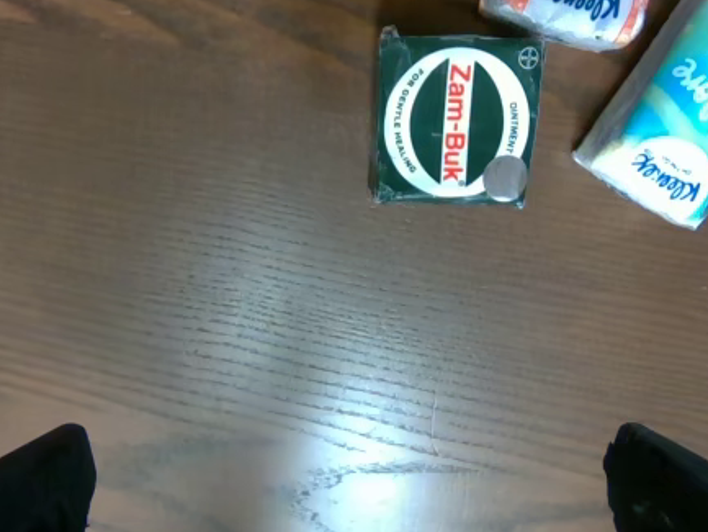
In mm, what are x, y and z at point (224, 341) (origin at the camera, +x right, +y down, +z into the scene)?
(-62, 36, 255)

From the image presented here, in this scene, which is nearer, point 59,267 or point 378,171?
point 378,171

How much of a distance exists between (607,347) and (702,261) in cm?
5.7

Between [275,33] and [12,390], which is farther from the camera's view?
[12,390]

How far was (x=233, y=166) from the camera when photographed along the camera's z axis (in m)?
0.23

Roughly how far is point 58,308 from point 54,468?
19.0 cm

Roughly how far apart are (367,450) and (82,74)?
219mm

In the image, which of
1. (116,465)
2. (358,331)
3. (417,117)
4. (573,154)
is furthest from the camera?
(116,465)

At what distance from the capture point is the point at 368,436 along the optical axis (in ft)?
0.88

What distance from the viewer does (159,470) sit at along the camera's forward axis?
0.28 m

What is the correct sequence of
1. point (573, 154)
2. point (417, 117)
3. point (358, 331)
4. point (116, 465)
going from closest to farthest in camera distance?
point (417, 117) → point (573, 154) → point (358, 331) → point (116, 465)

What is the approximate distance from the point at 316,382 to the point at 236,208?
0.302 ft

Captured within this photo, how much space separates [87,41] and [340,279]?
147mm

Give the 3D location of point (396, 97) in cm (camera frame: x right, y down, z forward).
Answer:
(1.6, -6.3, 20.0)

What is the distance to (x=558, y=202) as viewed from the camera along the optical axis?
23.4 cm

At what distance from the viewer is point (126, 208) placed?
0.24m

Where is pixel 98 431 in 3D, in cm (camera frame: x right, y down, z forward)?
(-13.2, 8.5, 26.9)

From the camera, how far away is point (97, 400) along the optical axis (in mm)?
264

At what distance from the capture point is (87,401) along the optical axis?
265 millimetres

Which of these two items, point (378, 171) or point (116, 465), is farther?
point (116, 465)

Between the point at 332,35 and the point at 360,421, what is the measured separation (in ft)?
0.59

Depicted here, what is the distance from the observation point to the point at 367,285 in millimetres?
246

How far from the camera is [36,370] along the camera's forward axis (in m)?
0.26
